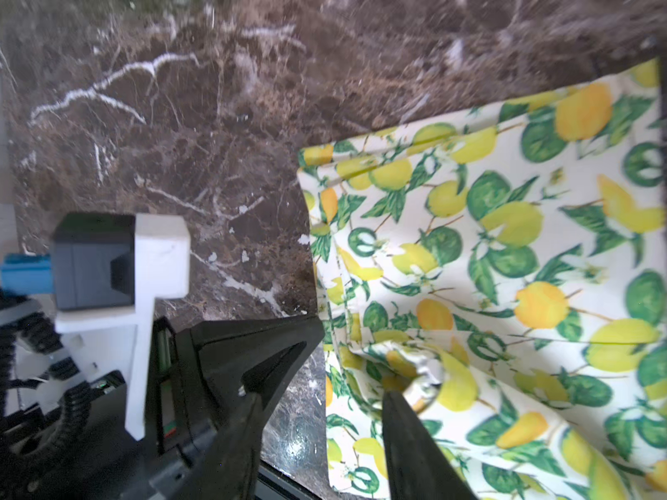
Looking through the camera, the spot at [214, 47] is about 22.7 cm away.
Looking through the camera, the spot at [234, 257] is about 25.3 cm away.
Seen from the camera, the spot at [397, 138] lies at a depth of 17.7 cm.
